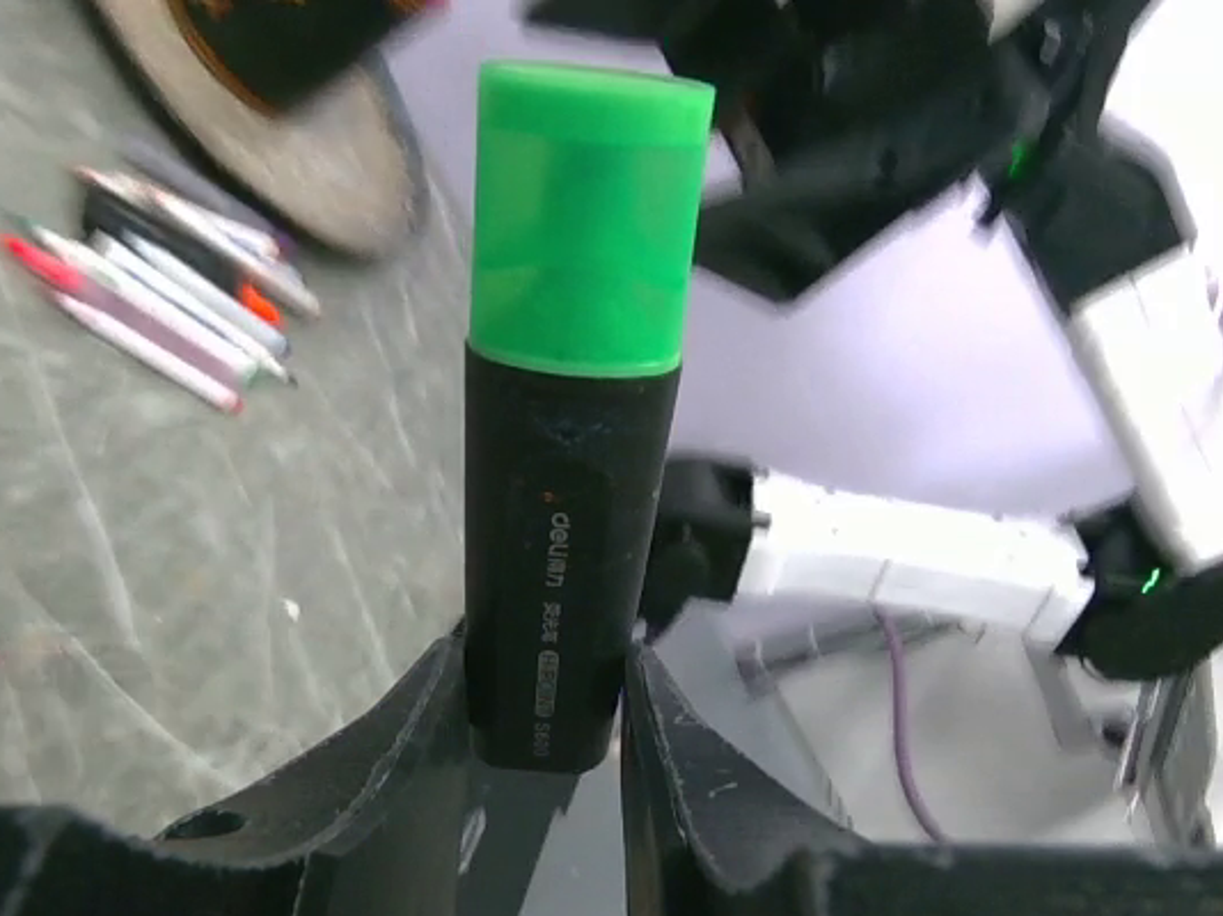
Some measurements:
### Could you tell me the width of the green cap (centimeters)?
2.4 centimetres

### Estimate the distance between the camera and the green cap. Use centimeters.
9.2 centimetres

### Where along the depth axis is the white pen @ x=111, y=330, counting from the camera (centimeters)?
35.2 centimetres

